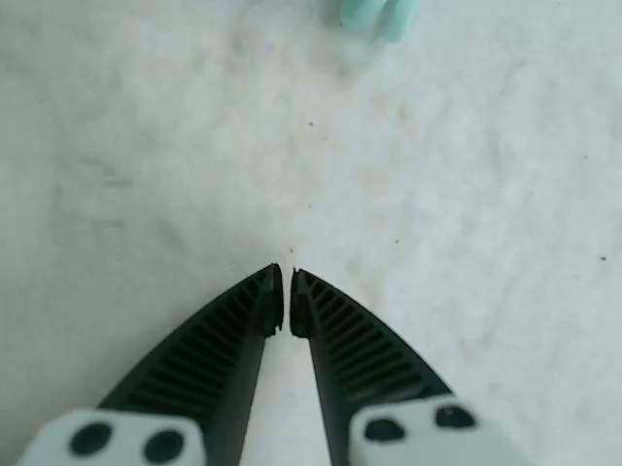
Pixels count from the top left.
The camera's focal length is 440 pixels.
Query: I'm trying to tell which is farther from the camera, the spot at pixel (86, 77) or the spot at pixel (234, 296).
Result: the spot at pixel (86, 77)
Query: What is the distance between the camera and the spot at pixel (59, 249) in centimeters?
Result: 16.1 cm
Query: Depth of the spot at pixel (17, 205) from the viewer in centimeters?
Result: 15.4 cm
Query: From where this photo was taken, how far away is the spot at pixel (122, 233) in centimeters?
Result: 16.4 cm
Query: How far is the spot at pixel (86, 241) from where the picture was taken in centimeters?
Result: 16.2 cm
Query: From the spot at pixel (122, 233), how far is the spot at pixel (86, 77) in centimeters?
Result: 6.0 cm
